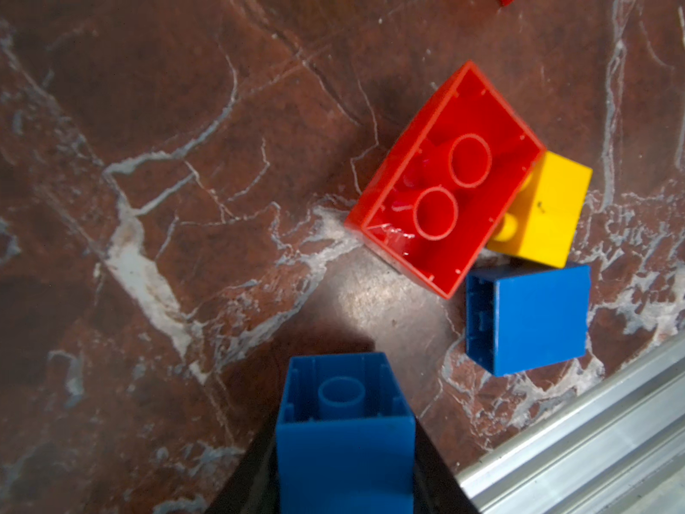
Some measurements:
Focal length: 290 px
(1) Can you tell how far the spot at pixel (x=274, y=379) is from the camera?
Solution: Around 10 cm
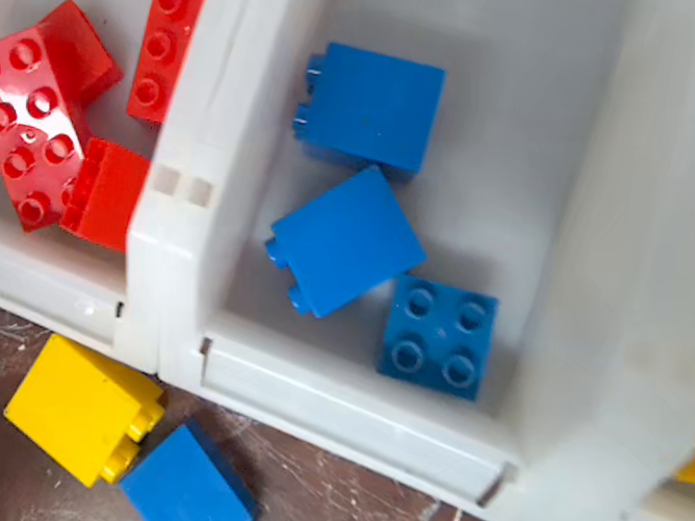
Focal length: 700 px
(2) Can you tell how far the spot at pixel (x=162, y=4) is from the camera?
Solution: Around 24 cm
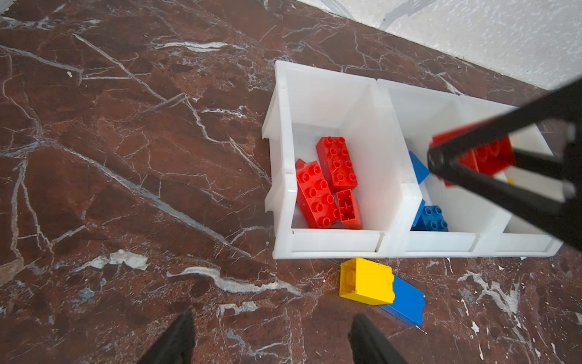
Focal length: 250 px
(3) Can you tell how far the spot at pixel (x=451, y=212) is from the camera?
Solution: Around 32 cm
